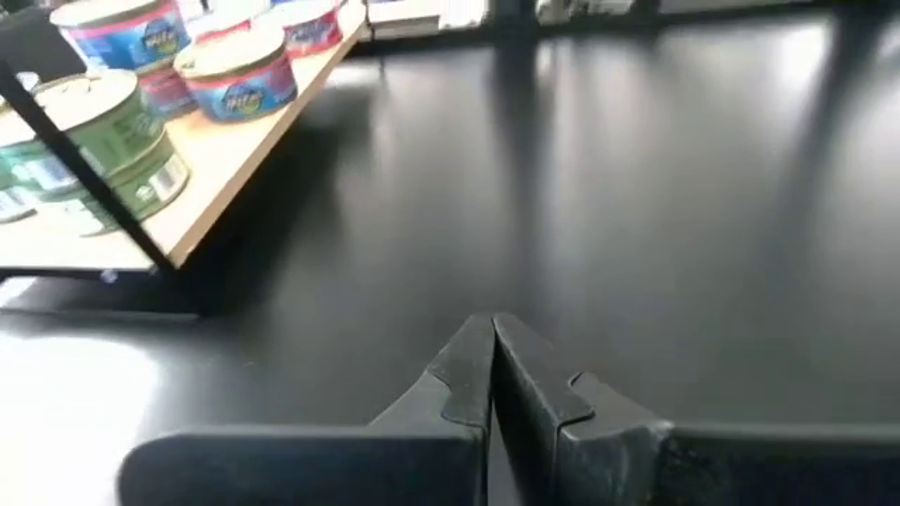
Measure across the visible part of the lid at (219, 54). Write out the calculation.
Actual span ≈ 8.1 cm
Edge pixels: (176, 67), (283, 37)
Span in the image = √((283 − 176)² + (67 − 37)²) = 111 px
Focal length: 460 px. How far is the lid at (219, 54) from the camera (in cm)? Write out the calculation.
Distance from the camera = focal length × actual span ÷ span in the image = 460 × 8.1 ÷ 111 = 33.6 cm
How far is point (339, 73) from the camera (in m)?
0.510
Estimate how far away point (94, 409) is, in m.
0.234
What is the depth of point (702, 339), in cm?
21.2
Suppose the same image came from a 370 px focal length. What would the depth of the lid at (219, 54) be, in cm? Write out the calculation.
Distance from the camera = focal length × actual span ÷ span in the image = 370 × 8.1 ÷ 111 = 27.0 cm
